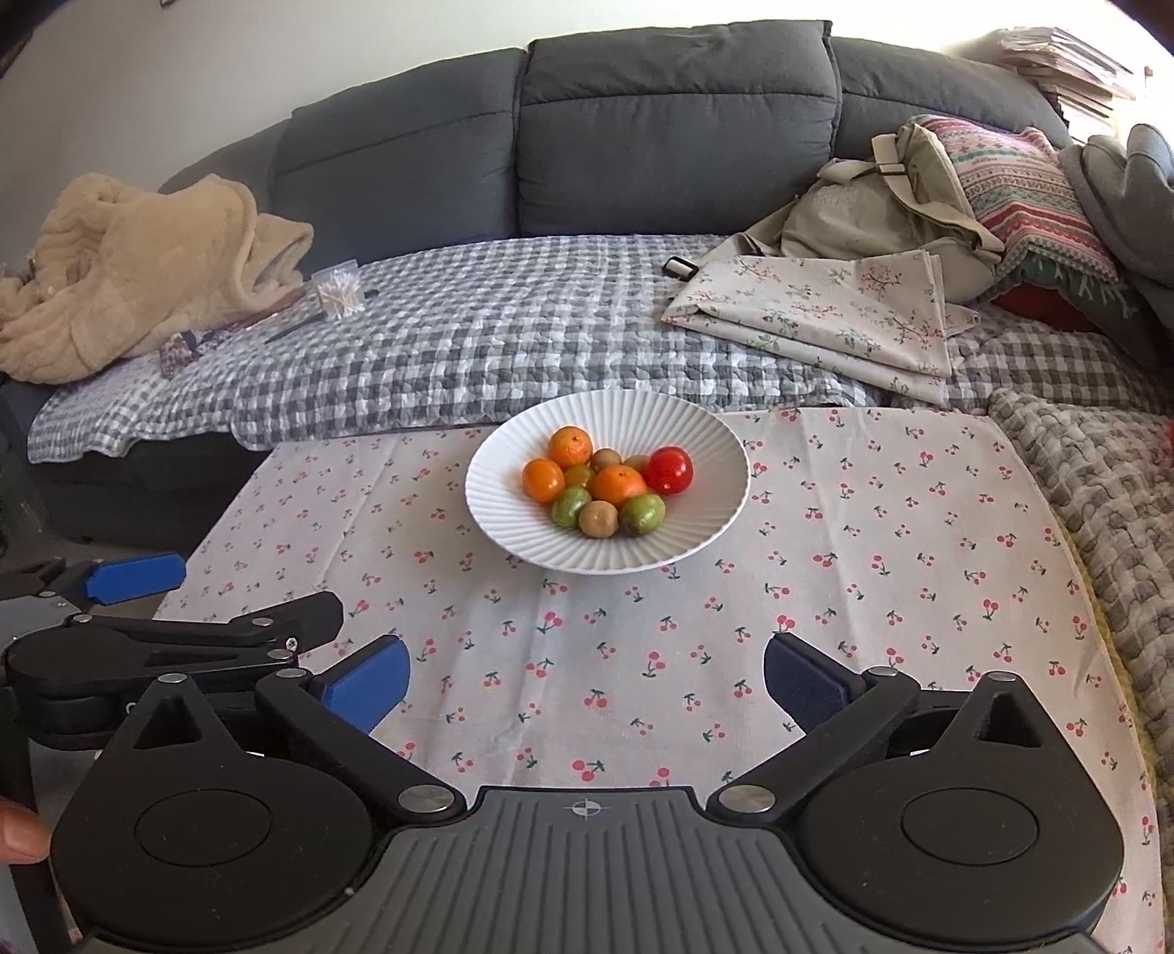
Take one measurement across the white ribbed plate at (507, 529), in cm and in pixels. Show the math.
Actual size ~ 21.4 cm
Edges: (465, 490), (750, 474)
Size in the image = sqrt((750 - 465)**2 + (490 - 474)**2) = 285 px
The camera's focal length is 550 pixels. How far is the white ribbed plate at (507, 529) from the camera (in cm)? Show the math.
Depth = focal length * actual size / size in the image = 550 * 21.4 / 285 = 41.3 cm
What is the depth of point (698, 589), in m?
0.371
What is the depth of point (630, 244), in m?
0.832
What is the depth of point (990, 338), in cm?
47.5
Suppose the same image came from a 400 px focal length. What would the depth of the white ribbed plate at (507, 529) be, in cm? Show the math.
Depth = focal length * actual size / size in the image = 400 * 21.4 / 285 = 30.0 cm
